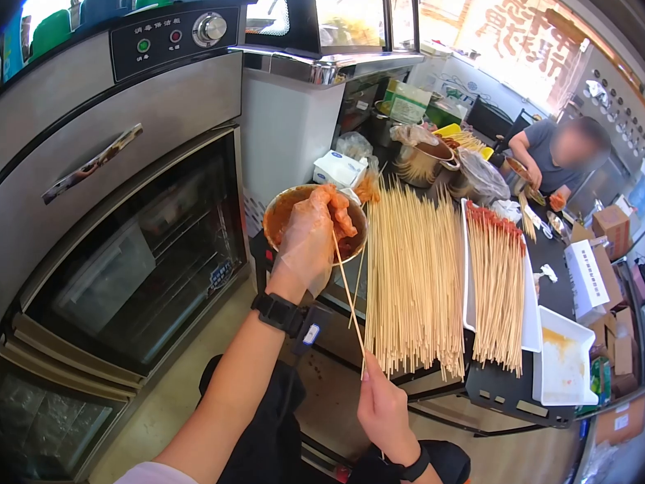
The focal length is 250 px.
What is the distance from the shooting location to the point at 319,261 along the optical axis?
11.83 inches

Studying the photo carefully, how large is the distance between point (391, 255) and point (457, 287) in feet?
0.510

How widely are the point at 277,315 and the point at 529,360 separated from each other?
57.3cm

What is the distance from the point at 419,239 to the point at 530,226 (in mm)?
580

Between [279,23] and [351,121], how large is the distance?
475 millimetres

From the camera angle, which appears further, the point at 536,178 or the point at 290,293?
the point at 536,178

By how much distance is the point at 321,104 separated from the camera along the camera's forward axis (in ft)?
1.477

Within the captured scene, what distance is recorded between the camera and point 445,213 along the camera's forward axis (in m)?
0.612

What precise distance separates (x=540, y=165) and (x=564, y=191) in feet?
0.580

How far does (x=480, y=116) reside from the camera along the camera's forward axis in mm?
1720

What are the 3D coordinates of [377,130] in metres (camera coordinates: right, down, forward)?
(0.182, -0.373, 0.774)

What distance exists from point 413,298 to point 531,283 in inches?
14.04

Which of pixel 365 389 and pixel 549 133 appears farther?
pixel 549 133

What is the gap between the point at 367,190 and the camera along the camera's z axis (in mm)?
587

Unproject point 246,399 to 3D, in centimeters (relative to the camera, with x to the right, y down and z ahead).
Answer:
(-9.0, 18.6, 24.7)

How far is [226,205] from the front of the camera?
23.78 inches

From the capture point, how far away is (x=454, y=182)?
26.99 inches

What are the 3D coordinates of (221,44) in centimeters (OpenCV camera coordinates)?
(-16.1, -31.1, 28.4)

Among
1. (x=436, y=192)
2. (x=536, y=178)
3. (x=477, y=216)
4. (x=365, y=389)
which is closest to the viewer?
(x=365, y=389)

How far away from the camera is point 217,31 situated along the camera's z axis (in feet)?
0.778

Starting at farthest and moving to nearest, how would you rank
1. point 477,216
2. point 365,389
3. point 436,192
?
point 436,192
point 477,216
point 365,389

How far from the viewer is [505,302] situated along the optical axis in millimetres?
426

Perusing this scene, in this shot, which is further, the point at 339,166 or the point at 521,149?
the point at 521,149
